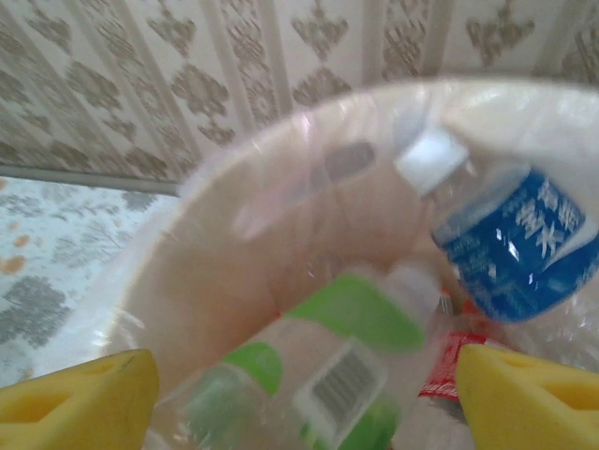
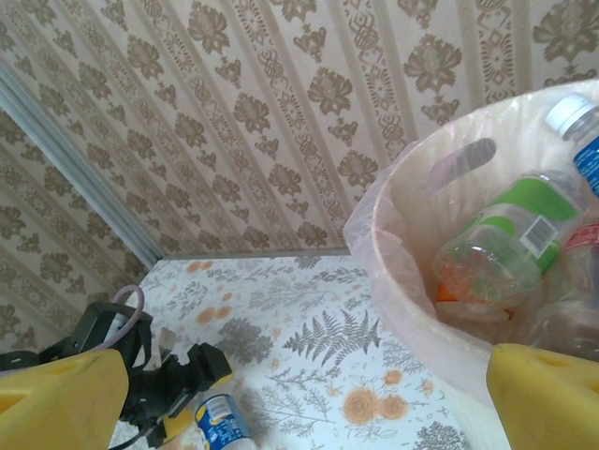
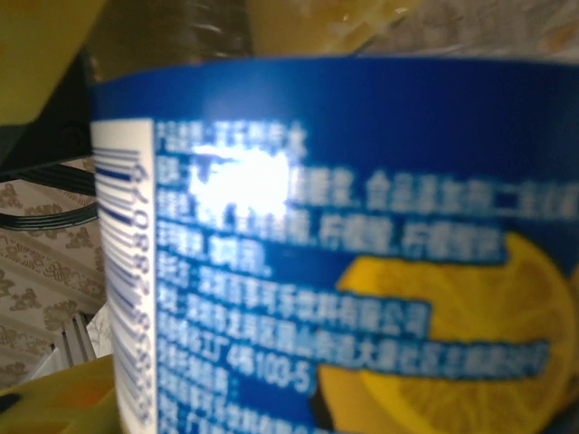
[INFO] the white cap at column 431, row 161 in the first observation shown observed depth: 16.4 cm
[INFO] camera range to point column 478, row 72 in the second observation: 43.9 cm
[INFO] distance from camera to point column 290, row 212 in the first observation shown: 19.8 cm
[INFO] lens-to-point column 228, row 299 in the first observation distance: 18.7 cm
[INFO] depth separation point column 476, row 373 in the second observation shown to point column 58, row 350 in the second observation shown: 23.1 cm
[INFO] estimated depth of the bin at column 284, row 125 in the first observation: 16.3 cm
